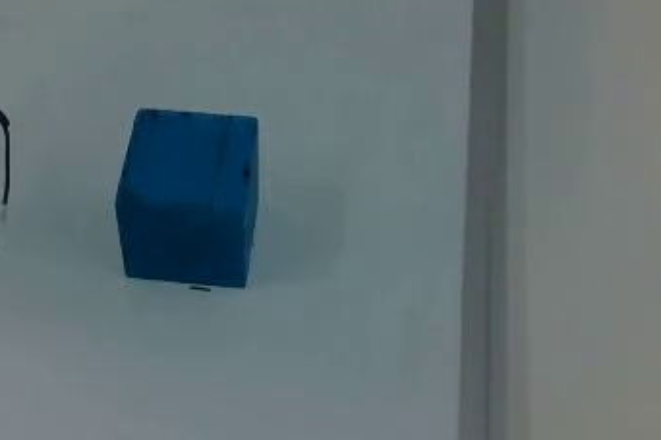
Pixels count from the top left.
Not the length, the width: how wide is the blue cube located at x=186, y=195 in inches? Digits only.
2.1

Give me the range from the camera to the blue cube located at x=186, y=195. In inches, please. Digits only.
17.1

